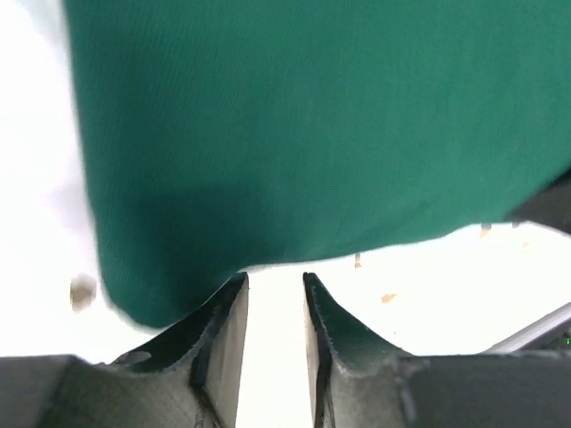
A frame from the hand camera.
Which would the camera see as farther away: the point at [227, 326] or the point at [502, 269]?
point at [502, 269]
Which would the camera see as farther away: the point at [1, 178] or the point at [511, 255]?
point at [511, 255]
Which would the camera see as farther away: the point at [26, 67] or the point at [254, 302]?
point at [254, 302]
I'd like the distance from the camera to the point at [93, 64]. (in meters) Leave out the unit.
0.095
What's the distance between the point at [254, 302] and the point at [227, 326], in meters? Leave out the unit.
0.083
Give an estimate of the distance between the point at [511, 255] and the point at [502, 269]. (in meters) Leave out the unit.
0.014
